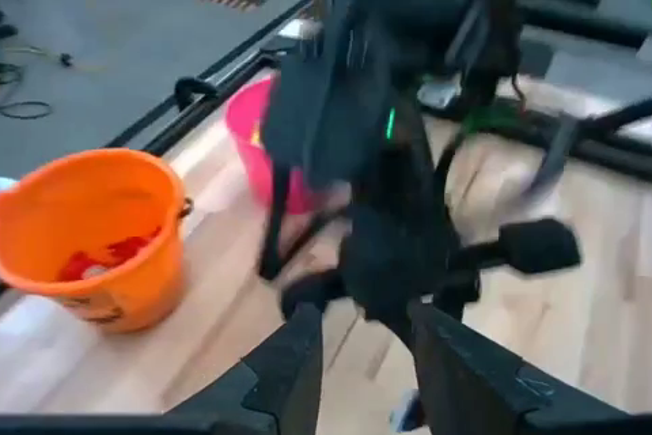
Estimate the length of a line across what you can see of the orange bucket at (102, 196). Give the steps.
Real size ≈ 16.2 cm
Edges: (78, 317), (87, 151)
Size in the image = √((87 − 78)² + (317 − 151)²) = 166 px
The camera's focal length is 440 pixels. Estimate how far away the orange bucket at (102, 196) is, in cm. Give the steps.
Depth = focal length × real size ÷ size in the image = 440 × 16.2 ÷ 166 = 42.9 cm
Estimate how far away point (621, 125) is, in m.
0.583
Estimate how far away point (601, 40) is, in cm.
81.5
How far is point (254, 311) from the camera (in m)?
0.477
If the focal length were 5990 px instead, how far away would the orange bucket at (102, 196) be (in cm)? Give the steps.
Depth = focal length × real size ÷ size in the image = 5990 × 16.2 ÷ 166 = 584.6 cm
